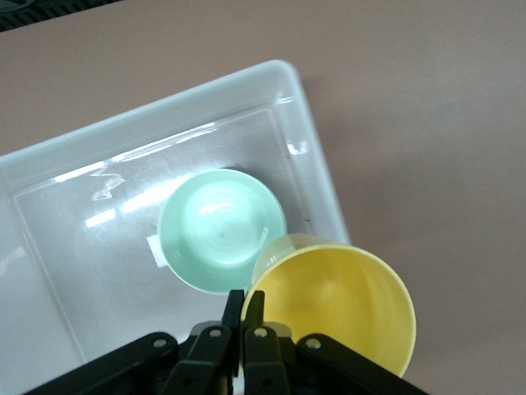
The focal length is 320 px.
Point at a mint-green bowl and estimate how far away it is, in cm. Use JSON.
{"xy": [223, 216], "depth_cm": 34.3}
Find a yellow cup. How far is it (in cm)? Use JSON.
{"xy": [325, 287], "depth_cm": 21.0}
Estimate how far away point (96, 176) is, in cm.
33.4
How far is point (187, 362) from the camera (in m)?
0.094
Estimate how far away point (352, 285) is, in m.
0.196
